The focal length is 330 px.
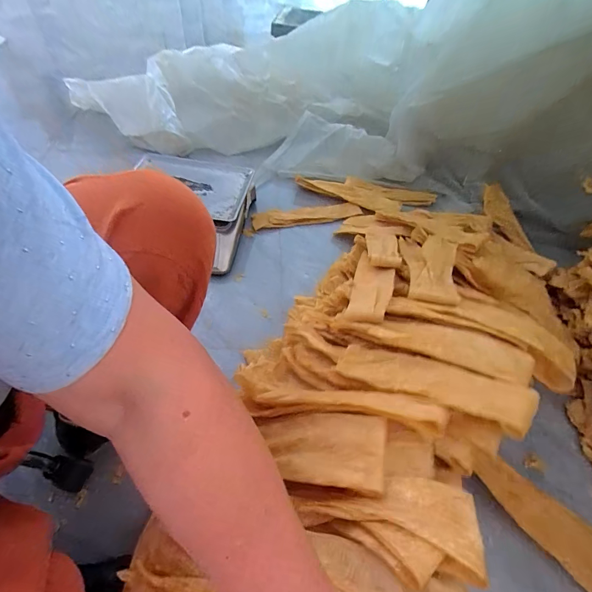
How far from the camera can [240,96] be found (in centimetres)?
117.3

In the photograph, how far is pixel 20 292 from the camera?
0.488ft

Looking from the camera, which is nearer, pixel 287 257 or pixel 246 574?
pixel 246 574

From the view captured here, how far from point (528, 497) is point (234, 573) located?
57.8 centimetres

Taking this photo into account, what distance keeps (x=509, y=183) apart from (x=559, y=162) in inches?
5.11

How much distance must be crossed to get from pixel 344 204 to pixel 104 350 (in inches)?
37.51

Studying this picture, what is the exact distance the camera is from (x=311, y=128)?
1.177 meters

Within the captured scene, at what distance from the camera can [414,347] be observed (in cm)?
48.0

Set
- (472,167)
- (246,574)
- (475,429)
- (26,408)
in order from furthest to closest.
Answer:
1. (472,167)
2. (475,429)
3. (26,408)
4. (246,574)

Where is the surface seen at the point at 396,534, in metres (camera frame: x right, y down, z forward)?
(0.092, 0.220, 0.302)

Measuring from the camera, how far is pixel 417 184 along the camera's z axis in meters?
1.131

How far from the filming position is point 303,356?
0.552 meters

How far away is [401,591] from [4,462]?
359 mm

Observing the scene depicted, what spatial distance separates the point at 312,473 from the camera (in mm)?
371

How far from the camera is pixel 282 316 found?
31.34 inches

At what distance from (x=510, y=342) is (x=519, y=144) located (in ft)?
2.657

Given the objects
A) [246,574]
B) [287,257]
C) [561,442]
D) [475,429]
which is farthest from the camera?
[287,257]

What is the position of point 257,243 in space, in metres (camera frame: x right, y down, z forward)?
(-0.111, -0.150, 0.939)

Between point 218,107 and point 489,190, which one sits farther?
point 218,107

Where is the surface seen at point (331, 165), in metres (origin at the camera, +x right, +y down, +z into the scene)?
(0.132, -0.490, 1.223)

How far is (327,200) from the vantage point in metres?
1.092

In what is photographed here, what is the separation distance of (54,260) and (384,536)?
0.343 m

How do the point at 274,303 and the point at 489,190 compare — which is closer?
the point at 274,303
